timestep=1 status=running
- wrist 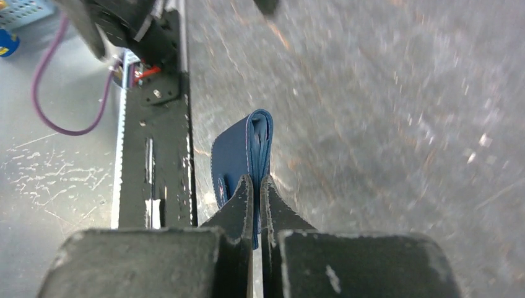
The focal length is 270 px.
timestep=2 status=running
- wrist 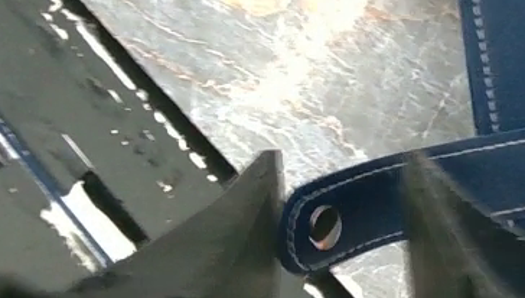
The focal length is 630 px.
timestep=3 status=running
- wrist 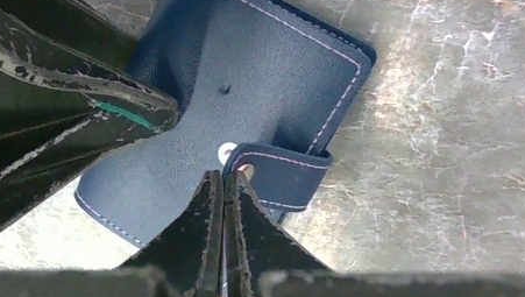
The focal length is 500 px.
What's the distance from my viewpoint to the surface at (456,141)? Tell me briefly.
Depth: 7.2 in.
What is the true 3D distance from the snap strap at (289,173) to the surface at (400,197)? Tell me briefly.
Best guess: 2.0 in.
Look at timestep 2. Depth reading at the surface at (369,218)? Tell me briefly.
The depth is 5.3 in.
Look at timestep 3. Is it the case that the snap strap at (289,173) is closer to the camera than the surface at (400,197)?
yes
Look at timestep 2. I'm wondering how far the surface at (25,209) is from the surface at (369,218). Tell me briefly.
Straight line: 7.1 in.
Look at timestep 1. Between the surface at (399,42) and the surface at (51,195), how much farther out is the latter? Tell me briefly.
That's about 2.7 in.
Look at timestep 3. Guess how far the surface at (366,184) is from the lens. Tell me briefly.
7.6 in, roughly.
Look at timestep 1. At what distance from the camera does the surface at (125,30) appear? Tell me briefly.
It's 14.2 in away.
